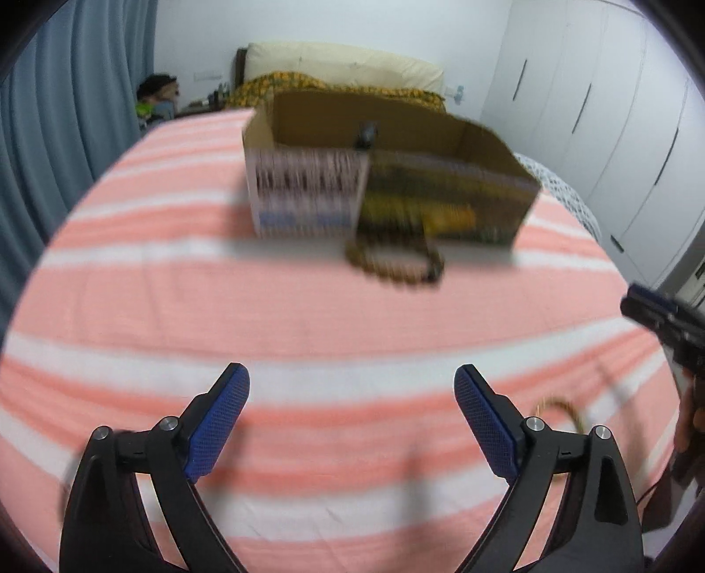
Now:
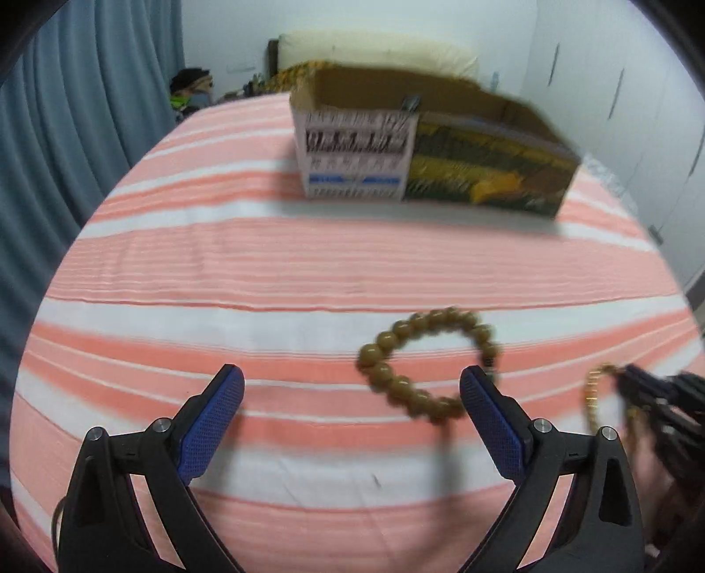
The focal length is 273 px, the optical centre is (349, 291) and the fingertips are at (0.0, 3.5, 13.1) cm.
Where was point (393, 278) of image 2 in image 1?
[340, 321]
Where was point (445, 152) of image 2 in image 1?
[398, 188]
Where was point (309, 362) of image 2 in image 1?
[261, 410]
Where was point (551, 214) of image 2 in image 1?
[507, 243]
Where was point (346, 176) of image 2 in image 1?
[296, 214]
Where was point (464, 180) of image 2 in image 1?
[417, 217]
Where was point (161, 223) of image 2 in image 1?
[118, 256]
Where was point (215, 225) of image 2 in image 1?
[168, 262]
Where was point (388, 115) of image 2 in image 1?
[338, 154]
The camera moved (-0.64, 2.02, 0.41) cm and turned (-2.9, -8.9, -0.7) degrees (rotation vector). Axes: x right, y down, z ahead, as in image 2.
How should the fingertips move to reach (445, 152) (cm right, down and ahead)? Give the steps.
Same point in image 1: (398, 188)
Lens distortion: too large to triangulate
Estimated depth ≈ 18.5 cm
Right of the camera ≈ 7.5 cm
Down from the camera ≈ -11.0 cm
From the fingertips = (right, down, depth) − fingertips = (7.5, -11.0, 18.5) − (0.0, 3.5, 13.1) = (7.5, -14.5, 5.4) cm
Would the fingertips close on that exact spot? no
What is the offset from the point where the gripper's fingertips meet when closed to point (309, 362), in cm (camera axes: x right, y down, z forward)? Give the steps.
Same point in image 1: (261, 410)
Lens distortion: too large to triangulate
Estimated depth ≈ 13.6 cm
Right of the camera ≈ -2.1 cm
Down from the camera ≈ 3.7 cm
From the fingertips = (right, down, depth) − fingertips = (-2.1, 3.7, 13.6) − (0.0, 3.5, 13.1) = (-2.1, 0.2, 0.5) cm
Would the fingertips close on that exact spot? maybe
